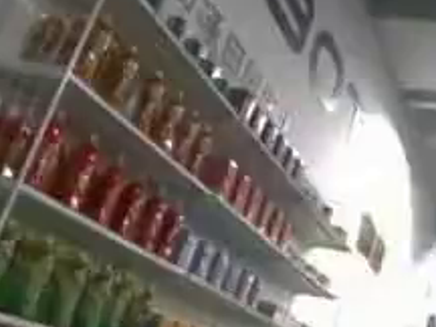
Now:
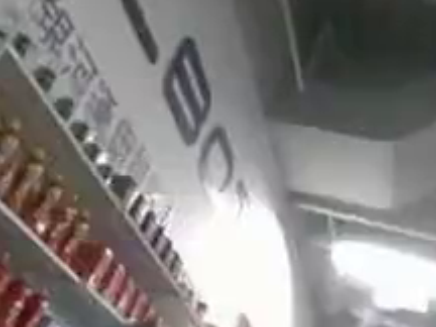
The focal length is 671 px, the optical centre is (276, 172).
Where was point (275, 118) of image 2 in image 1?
[380, 14]
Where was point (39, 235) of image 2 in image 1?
[168, 152]
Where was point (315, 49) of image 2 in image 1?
out of view
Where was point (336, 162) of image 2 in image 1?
out of view
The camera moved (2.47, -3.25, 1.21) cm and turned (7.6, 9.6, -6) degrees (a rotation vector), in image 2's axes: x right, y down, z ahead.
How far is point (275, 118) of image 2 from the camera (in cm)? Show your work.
In image 1: (380, 14)
Lens distortion: small
With the camera's turn undone = (380, 14) rotated by (-7.6, -9.6, 6) degrees = (277, 113)
Shift in y = 113 - 118 = -5 px, too small to triangulate
Depth ≈ 493.5 cm
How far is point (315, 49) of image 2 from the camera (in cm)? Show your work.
In image 1: out of view, so can't triangulate
Depth ≈ 494.7 cm
